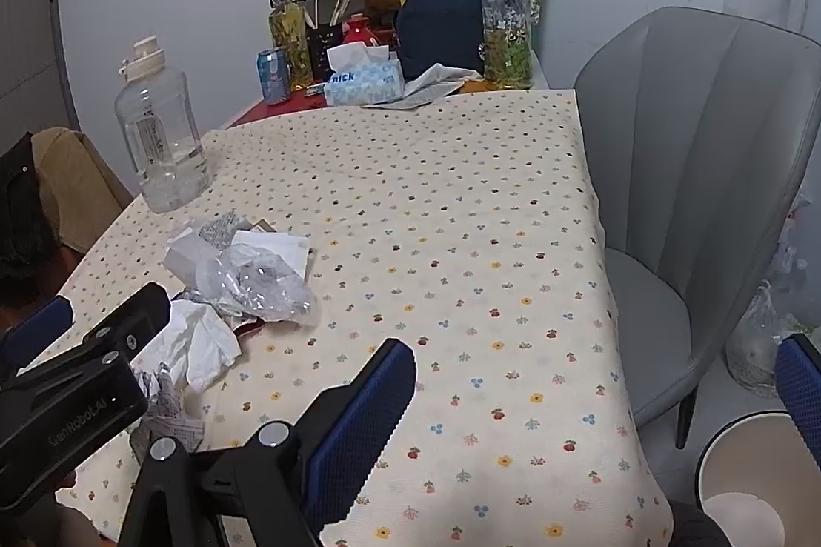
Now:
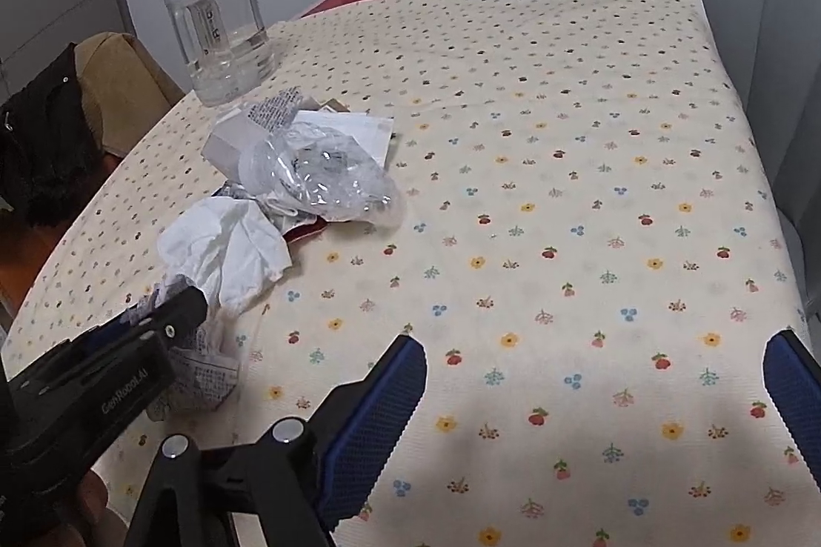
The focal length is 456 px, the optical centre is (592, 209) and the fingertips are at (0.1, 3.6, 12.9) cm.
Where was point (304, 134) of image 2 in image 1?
[244, 254]
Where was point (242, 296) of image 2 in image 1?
[206, 377]
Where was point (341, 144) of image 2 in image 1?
[271, 262]
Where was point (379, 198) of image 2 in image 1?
[301, 303]
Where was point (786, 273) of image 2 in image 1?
[604, 346]
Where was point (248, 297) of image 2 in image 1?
[210, 377]
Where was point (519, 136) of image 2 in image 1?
[405, 249]
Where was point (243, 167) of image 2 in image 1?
[198, 278]
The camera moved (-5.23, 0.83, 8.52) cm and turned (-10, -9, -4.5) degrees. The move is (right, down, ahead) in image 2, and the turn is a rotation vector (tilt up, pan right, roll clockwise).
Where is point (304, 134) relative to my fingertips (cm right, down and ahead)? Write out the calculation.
In image 1: (244, 254)
Lens distortion: too large to triangulate
Estimated depth ≈ 23.2 cm
Right of the camera ≈ -17.3 cm
Down from the camera ≈ -4.5 cm
From the fingertips = (right, down, depth) - fingertips = (-17.3, -4.5, 23.2) - (0.1, 3.6, 12.9) = (-17.4, -8.1, 10.3) cm
Between the fingers? no
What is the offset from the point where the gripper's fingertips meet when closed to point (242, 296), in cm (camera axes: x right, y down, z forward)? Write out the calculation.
In image 1: (206, 377)
Lens distortion: too large to triangulate
Estimated depth ≈ 19.3 cm
Right of the camera ≈ -19.3 cm
Down from the camera ≈ 4.8 cm
From the fingertips = (right, down, depth) - fingertips = (-19.3, 4.8, 19.3) - (0.1, 3.6, 12.9) = (-19.4, 1.2, 6.4) cm
Between the fingers? no
